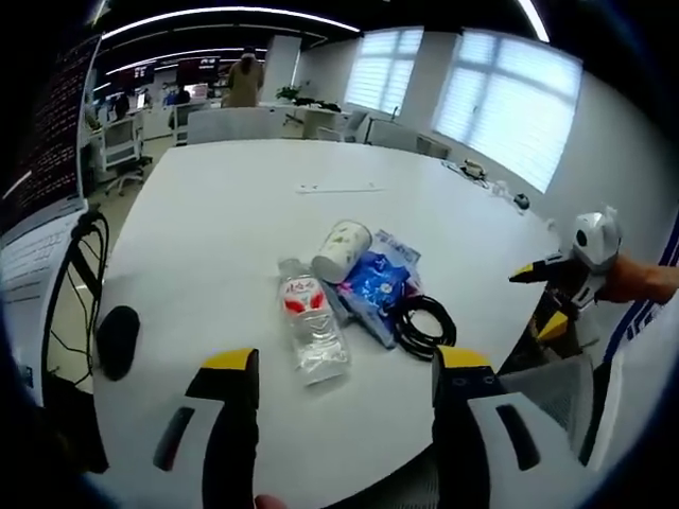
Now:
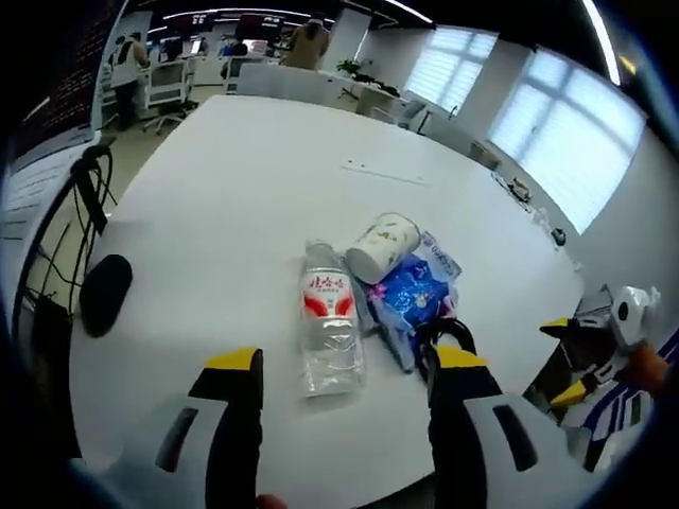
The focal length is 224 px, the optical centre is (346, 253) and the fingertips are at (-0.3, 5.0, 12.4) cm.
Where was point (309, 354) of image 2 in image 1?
[300, 350]
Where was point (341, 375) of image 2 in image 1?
[329, 360]
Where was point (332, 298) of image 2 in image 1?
[306, 297]
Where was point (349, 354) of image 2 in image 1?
[333, 341]
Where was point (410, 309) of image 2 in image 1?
[377, 295]
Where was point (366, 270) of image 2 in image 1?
[331, 272]
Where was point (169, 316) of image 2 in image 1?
[176, 345]
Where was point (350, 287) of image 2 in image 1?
[320, 287]
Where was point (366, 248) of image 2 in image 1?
[326, 254]
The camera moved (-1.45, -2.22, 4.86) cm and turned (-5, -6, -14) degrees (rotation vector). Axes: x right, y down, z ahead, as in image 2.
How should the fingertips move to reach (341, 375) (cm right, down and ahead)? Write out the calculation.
Match in image 1: (329, 360)
Lens distortion: too large to triangulate
Depth: about 18.7 cm
Right of the camera: about -0.5 cm
Down from the camera: about 11.5 cm
From the fingertips = (right, down, depth) - fingertips = (-0.5, 11.5, 18.7) - (-0.3, 5.0, 12.4) = (-0.2, 6.5, 6.3) cm
Would closing now pinch that exact spot? no
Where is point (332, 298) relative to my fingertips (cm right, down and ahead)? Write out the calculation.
Match in image 1: (306, 297)
Lens distortion: small
Without the rotation = (306, 297) rotated by (5, 6, 14) degrees = (323, 269)
Disparity in y = 269 - 298 = -29 px
Pixels from centre = 269 - 253 = 16 px
Depth = (focal length * move down - pixels from centre * move ahead) / disparity = (224 * (-2.22) - 16 * 4.86) / (-29) = (-497.28 - 77.76) / (-29) = -575.04 / (-29) = 19.8 cm
Right of the camera = (x - centre x) * depth / focal length = (332 - 346) * 19.8 / 224 = -1.2 cm
Down from the camera = (y - centre y) * depth / focal length = (298 - 253) * 19.8 / 224 = 4.0 cm
From the fingertips = (right, down, depth) - fingertips = (-1.2, 4.0, 19.8) - (-0.3, 5.0, 12.4) = (-0.9, -1.0, 7.4) cm
Would closing now pinch that exact spot? no
